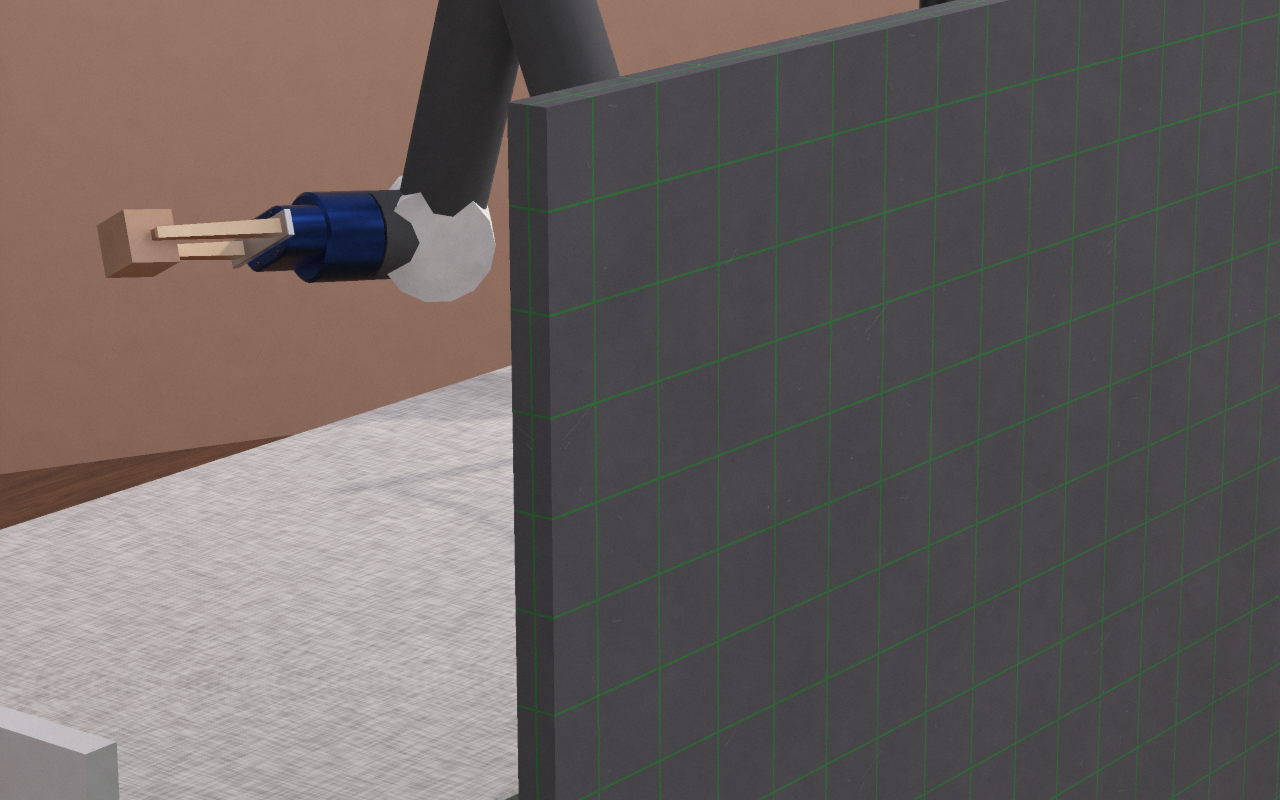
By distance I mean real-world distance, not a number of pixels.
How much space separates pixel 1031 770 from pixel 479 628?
0.508 meters

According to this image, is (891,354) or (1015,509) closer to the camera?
(891,354)

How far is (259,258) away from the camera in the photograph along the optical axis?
269.5 centimetres

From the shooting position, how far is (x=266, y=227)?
2645 mm

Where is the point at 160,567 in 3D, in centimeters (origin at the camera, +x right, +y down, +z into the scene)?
(-32.1, 11.2, 222.1)

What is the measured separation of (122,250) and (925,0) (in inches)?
26.19

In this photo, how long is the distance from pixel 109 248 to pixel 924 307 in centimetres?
120.8

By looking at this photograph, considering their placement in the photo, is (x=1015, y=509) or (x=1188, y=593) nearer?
(x=1015, y=509)

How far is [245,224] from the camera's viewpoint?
2.636 meters

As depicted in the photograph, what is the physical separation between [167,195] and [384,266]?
266.4cm

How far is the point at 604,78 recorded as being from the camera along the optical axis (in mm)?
2588

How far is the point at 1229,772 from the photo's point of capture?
187.8cm

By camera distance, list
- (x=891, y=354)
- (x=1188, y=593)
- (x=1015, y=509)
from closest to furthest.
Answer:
(x=891, y=354) → (x=1015, y=509) → (x=1188, y=593)

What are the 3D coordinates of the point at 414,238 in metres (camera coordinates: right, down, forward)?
(-0.185, -0.133, 2.728)

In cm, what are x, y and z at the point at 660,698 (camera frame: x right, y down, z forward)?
(0.9, 12.8, 142.0)

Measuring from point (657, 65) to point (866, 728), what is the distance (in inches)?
163.99

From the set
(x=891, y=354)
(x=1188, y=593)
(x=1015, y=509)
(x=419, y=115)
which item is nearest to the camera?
(x=891, y=354)

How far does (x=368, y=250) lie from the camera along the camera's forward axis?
2.703 m

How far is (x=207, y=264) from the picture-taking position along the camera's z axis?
538.1 centimetres

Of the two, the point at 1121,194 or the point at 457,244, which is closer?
the point at 1121,194

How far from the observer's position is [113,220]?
8.550 feet

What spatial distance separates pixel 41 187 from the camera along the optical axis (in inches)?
205.73

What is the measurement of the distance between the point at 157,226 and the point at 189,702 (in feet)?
2.354
